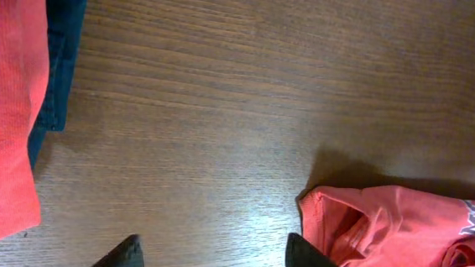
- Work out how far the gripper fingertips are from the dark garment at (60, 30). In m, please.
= 0.125
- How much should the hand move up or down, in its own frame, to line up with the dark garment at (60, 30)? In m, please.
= up 0.067
